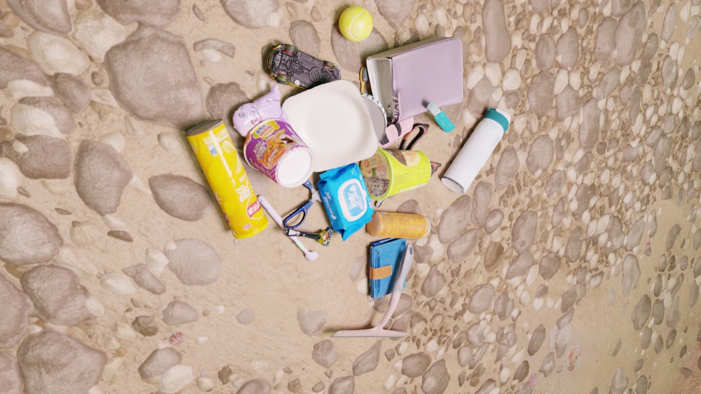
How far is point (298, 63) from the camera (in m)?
0.929
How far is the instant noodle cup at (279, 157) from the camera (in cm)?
92.0
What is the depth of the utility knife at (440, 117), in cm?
109.7
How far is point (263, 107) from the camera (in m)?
0.907
